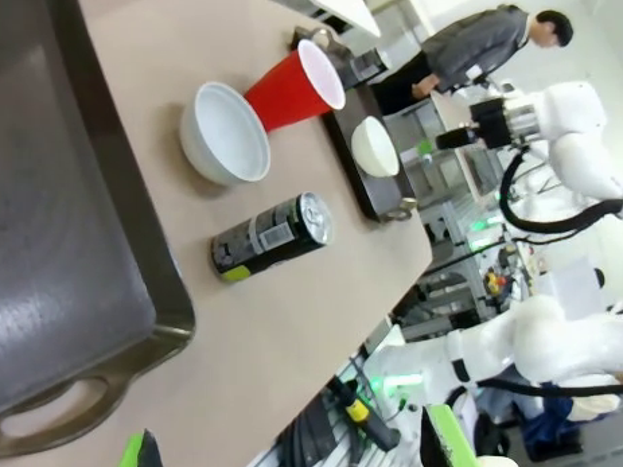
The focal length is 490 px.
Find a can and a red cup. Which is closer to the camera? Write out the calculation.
Can: at (292, 228), depth ≈ 41.6 cm
Red cup: at (302, 86), depth ≈ 54.8 cm
Depths: 41.6 < 54.8
Closer: can
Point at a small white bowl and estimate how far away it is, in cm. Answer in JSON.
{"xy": [214, 112], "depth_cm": 53.0}
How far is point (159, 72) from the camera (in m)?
0.514
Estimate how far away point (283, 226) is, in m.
0.421
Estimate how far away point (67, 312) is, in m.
0.340
